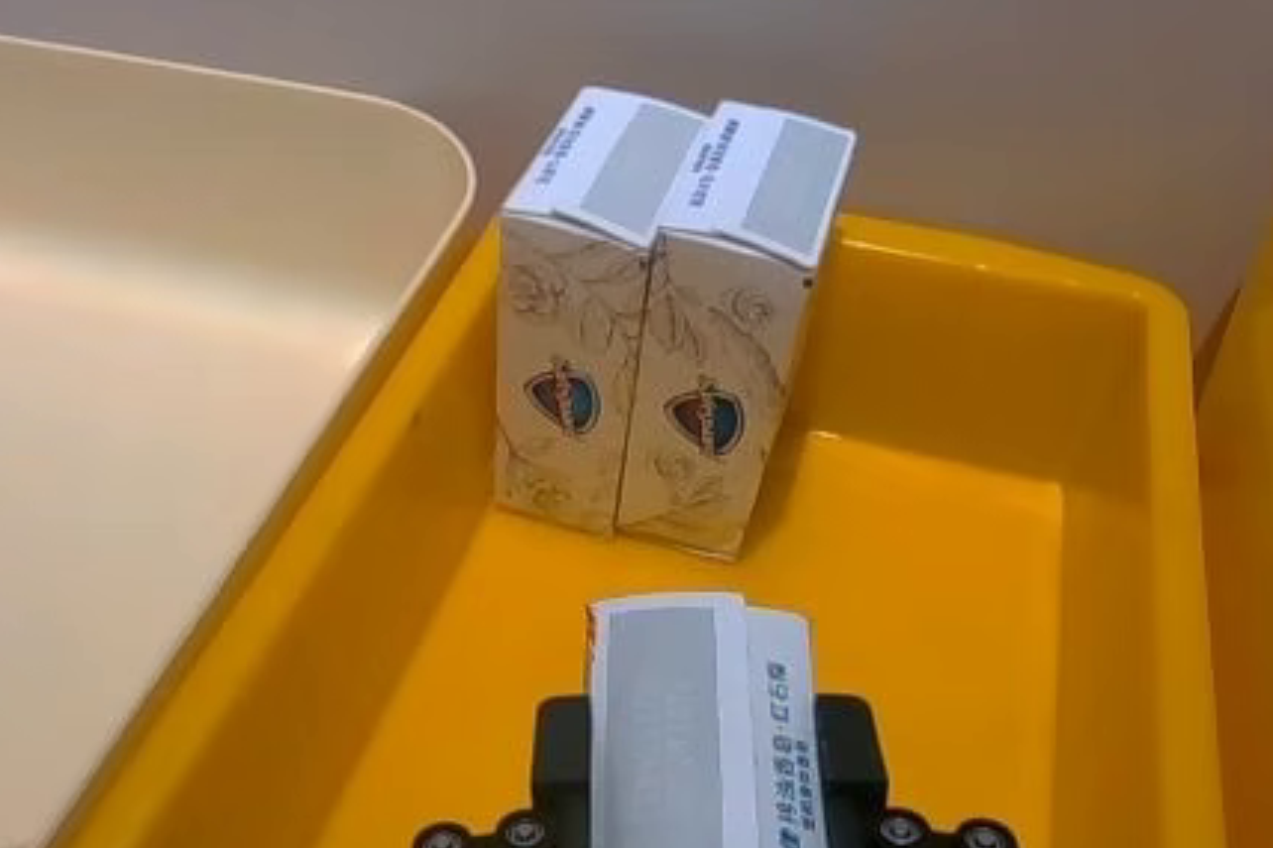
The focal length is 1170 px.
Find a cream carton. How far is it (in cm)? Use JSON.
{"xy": [584, 206], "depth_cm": 25.6}
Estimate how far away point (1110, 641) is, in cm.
25.7
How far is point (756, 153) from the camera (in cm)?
27.1
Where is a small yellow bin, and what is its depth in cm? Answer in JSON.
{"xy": [974, 519], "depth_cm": 33.5}
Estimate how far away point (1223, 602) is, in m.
0.237
